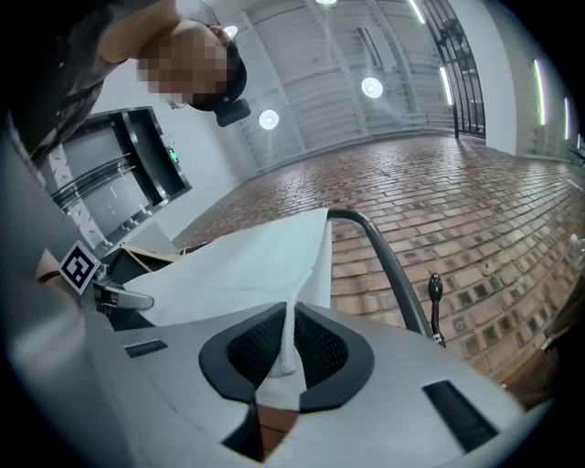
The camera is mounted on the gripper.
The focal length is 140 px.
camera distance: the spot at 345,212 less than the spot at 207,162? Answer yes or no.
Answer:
yes
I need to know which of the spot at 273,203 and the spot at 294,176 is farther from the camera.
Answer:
spot at 294,176
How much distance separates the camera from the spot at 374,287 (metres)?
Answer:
0.35
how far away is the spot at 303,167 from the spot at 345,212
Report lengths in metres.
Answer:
2.24
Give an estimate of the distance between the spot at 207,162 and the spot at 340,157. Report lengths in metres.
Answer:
2.89
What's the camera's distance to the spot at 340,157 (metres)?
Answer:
2.02
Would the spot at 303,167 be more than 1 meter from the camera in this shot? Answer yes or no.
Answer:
yes
